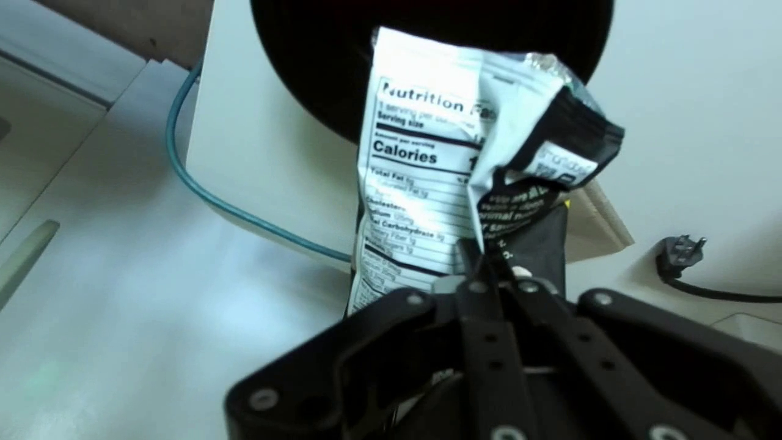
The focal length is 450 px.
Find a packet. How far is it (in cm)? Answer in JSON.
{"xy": [490, 136], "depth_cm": 14.2}
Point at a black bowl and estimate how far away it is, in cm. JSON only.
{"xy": [316, 32], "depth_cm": 27.1}
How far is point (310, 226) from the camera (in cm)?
49.0
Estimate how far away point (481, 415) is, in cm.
7.2
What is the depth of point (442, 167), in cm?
15.3
